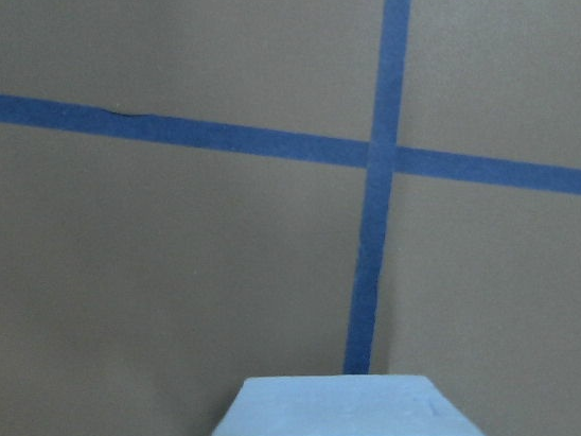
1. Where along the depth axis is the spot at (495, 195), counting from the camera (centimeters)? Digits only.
18.3
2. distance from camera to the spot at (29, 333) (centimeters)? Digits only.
17.7
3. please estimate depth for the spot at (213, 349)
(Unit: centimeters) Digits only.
18.0
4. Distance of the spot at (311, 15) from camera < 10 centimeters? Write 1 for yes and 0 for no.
0
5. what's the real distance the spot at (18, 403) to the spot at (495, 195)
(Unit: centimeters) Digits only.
18.9
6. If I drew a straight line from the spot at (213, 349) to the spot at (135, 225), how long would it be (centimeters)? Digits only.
5.3
